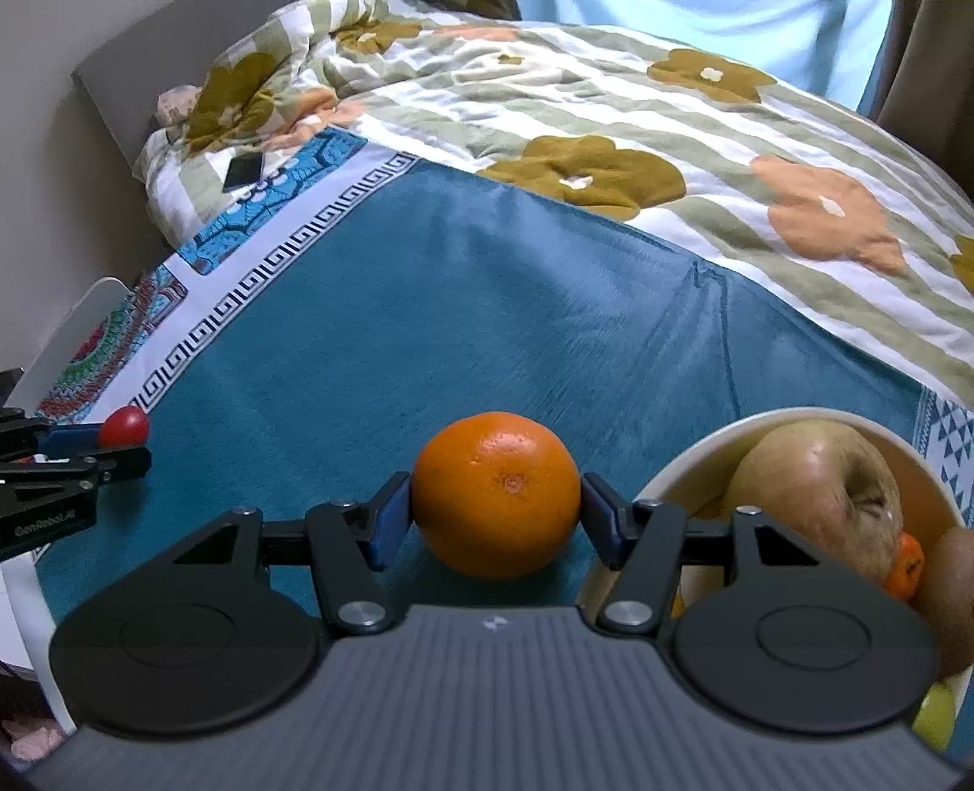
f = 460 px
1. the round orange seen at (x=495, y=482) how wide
Something like 0.049m.
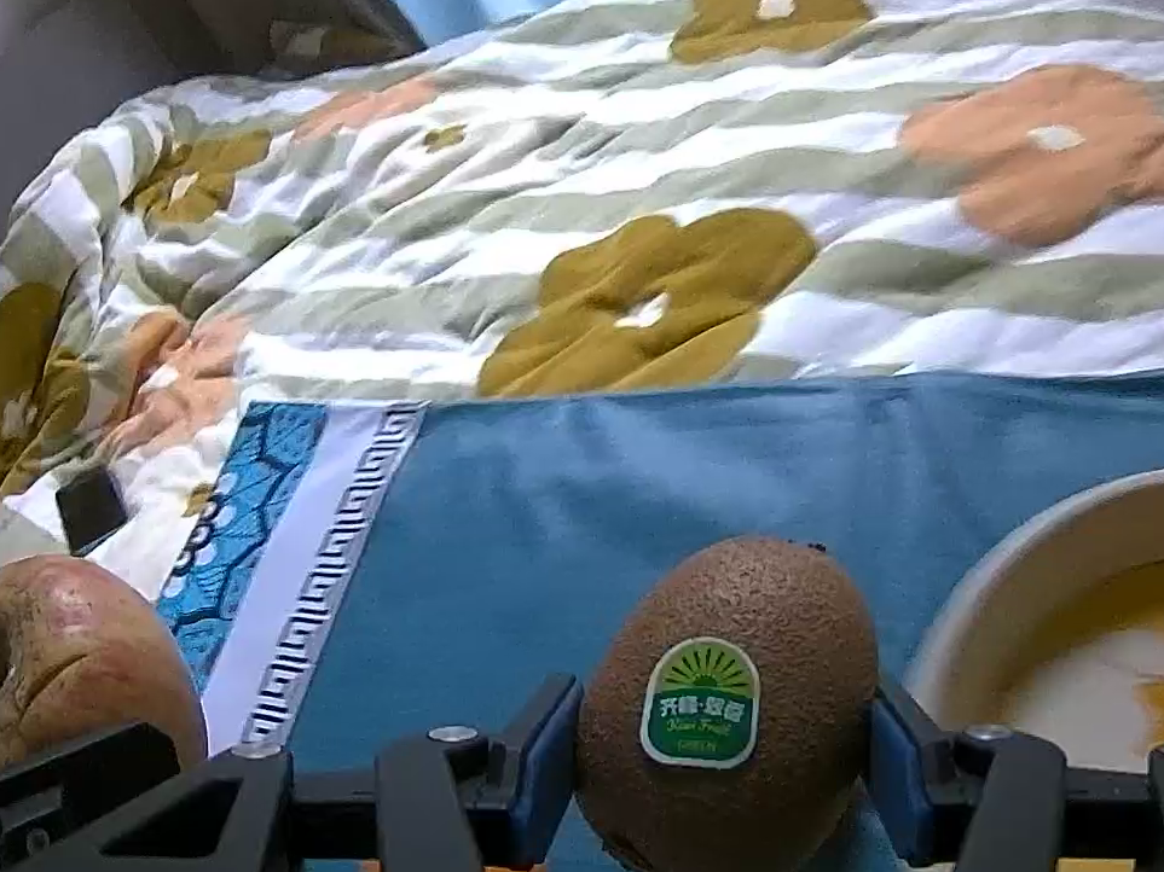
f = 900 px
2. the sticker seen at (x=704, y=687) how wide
Something like 0.016m.
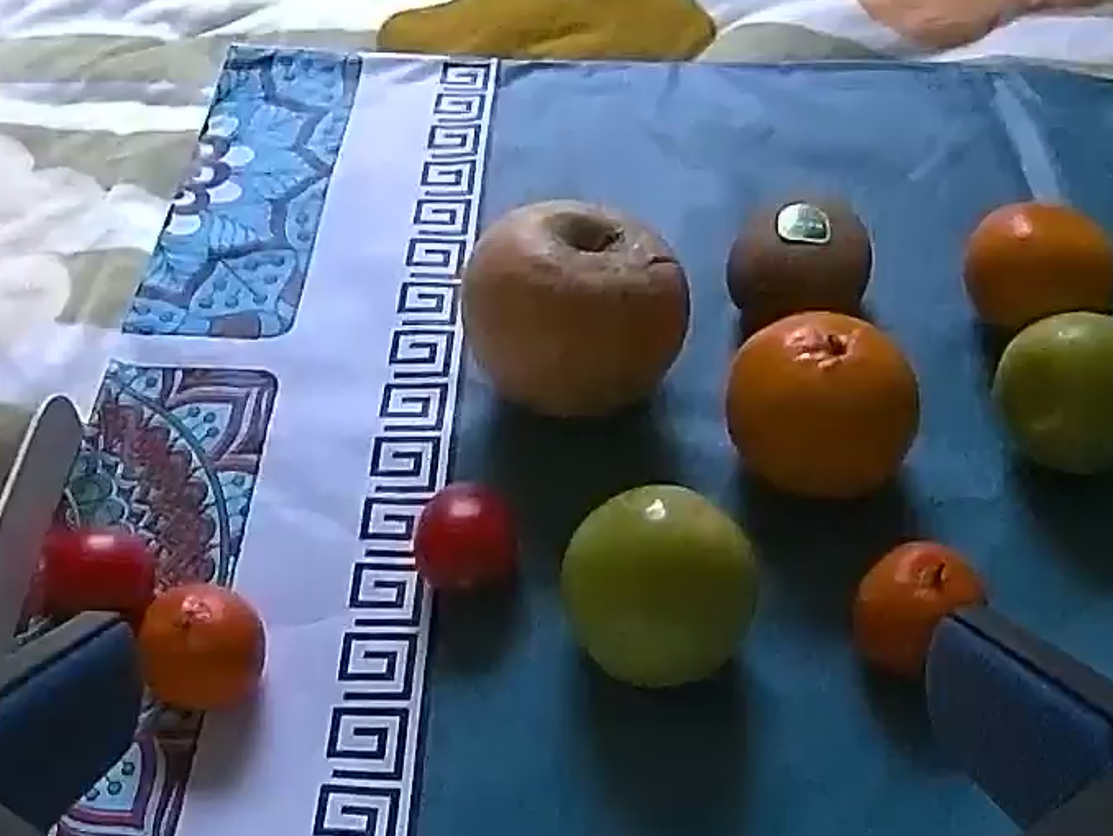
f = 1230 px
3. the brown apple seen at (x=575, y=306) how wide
Something like 0.072m.
